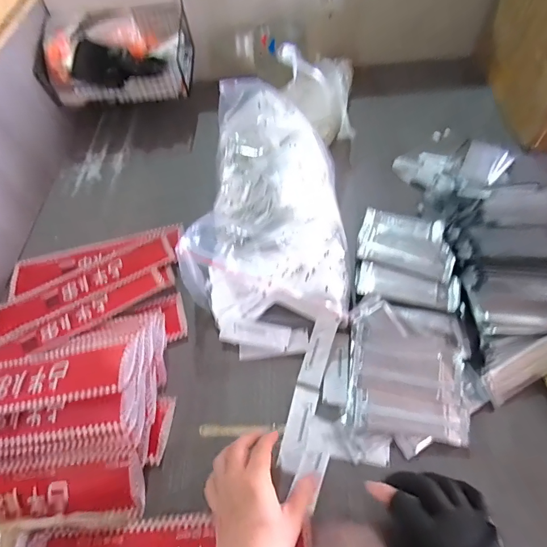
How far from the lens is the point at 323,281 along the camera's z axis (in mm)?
476

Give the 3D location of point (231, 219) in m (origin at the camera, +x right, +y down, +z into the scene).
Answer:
(-0.058, -0.076, 0.522)

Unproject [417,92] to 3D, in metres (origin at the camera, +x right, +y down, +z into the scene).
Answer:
(0.325, -0.408, 0.841)

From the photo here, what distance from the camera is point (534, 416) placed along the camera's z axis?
423 mm

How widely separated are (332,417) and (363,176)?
1.375ft

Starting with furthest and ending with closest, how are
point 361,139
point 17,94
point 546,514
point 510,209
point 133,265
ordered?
point 361,139
point 17,94
point 133,265
point 510,209
point 546,514

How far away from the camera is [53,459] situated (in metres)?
0.410

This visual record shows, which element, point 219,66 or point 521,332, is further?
point 219,66

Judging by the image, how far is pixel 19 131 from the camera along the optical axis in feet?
2.047

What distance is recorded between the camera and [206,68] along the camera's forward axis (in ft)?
2.667

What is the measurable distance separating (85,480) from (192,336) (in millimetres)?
197

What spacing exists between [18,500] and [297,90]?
2.138 feet

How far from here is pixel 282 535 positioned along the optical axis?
0.325 meters

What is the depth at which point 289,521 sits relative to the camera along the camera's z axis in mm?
335

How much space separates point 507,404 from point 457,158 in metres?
0.391

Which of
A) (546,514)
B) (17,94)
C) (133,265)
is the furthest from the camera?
(17,94)

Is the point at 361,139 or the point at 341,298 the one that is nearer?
the point at 341,298

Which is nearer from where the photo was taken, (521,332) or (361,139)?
(521,332)

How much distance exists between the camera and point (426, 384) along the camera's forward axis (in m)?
0.437

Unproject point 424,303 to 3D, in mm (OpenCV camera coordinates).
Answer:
(196, 39, 487)

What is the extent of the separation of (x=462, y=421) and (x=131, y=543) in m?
0.376

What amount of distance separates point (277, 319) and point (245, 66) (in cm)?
61.0

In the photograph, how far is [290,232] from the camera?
48.3cm
